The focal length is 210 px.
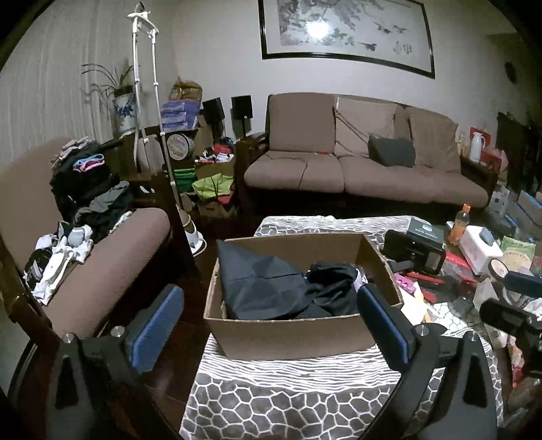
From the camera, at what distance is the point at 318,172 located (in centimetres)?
118.9

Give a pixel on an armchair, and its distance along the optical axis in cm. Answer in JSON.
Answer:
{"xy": [101, 270], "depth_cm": 51.8}

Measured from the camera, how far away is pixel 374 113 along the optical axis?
1308mm

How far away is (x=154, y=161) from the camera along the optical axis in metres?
1.338

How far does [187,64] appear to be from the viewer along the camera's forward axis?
4.964 ft

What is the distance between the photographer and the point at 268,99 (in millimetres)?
1608

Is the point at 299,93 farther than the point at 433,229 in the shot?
Yes

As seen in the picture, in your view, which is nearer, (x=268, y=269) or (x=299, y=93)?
(x=268, y=269)

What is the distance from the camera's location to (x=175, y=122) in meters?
1.535

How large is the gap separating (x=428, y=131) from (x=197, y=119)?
2.004 m

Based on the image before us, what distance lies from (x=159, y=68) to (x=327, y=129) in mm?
1626

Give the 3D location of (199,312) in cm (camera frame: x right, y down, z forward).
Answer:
(-34.8, 41.9, 93.0)

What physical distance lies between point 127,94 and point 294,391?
1452 millimetres

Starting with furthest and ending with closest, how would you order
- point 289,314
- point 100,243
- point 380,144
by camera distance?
point 380,144
point 100,243
point 289,314

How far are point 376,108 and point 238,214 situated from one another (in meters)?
1.393

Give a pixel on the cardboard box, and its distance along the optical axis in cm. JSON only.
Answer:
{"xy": [298, 334], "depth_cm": 26.8}

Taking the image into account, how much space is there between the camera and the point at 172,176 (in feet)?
3.957

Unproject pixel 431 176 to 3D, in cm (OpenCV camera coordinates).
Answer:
(114.3, -35.9, 113.4)

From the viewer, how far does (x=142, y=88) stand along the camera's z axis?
3.881 ft
